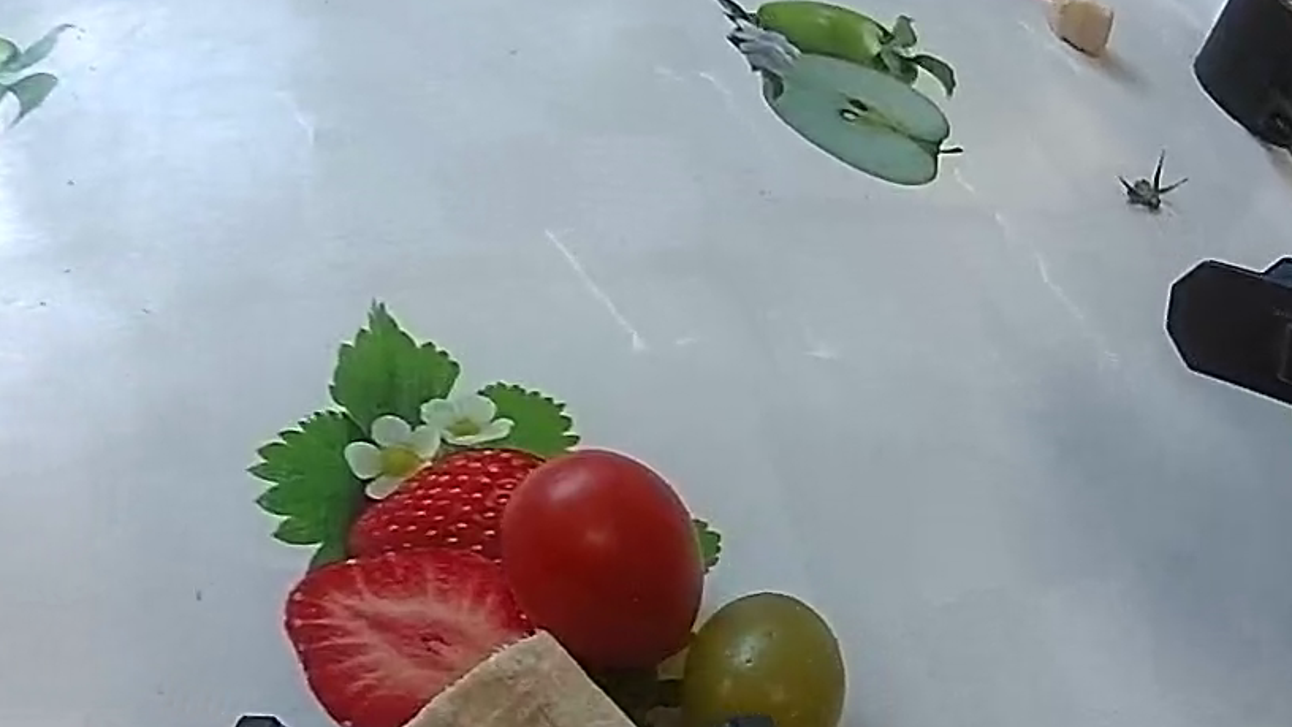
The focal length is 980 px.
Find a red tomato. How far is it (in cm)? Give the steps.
Location: (599, 544)
Edges: (504, 559), (700, 559)
Span in pixels = 700 - 504 = 196 px
True span ≈ 2.9 cm
Depth = focal length × true span / span in pixels = 980 × 2.9 / 196 = 14.5 cm
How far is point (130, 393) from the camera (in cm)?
17.7
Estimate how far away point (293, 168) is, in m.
0.21
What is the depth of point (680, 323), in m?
0.20
